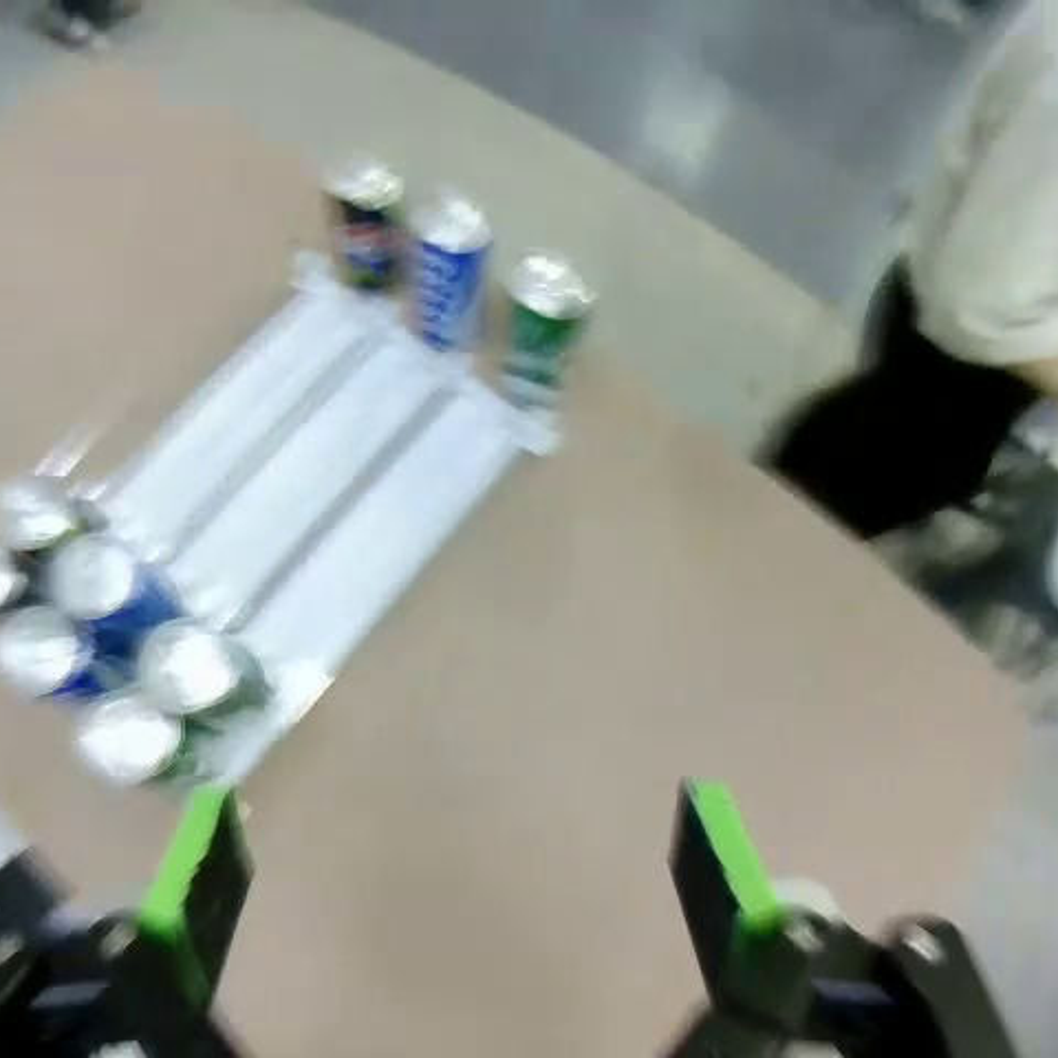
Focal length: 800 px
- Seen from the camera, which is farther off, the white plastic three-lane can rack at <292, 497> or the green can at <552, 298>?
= white plastic three-lane can rack
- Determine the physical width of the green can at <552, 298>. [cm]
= 4.6
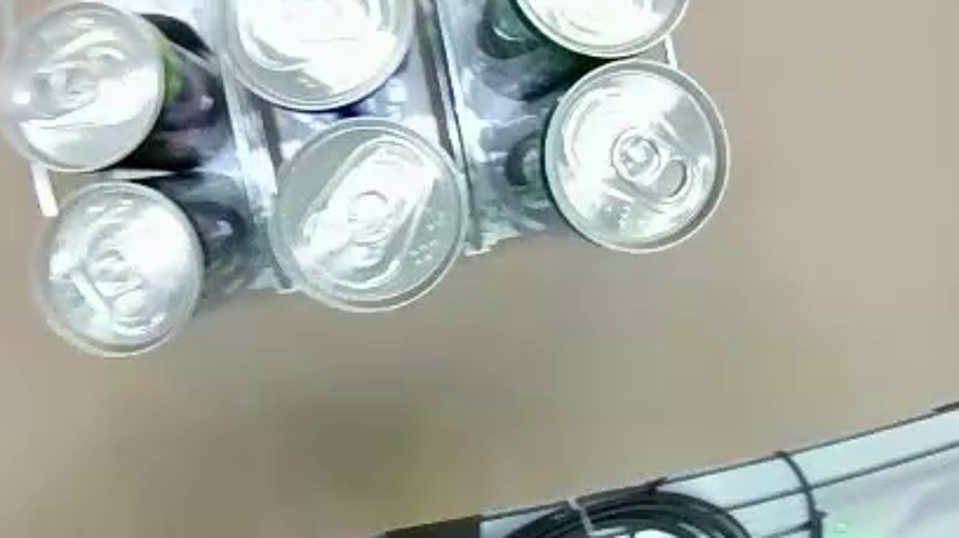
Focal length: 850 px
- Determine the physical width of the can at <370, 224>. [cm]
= 5.0
